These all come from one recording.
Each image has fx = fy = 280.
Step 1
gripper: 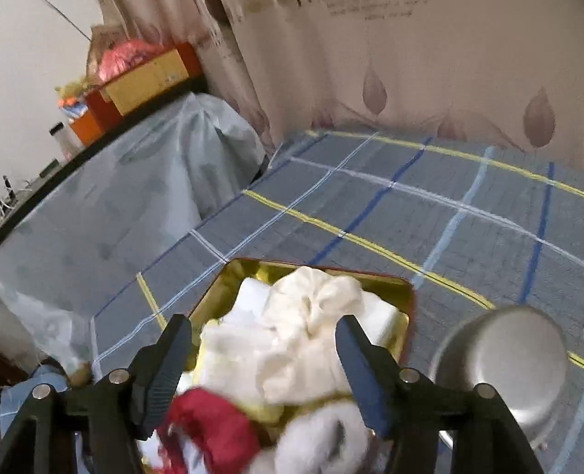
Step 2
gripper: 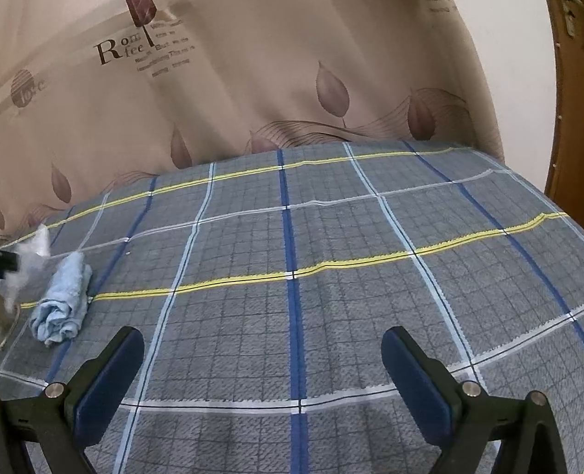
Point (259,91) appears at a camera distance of 38.9 cm.
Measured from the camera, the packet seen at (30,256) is 19.7 cm away.
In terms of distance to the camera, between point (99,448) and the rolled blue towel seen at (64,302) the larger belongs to the rolled blue towel seen at (64,302).
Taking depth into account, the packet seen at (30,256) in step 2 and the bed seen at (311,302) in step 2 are 28.0 cm apart.
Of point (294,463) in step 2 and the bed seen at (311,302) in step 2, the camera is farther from the bed seen at (311,302) in step 2.
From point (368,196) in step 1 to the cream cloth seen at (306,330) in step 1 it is 23.1 cm.
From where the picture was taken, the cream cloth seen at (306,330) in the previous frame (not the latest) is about 17.6 cm away.
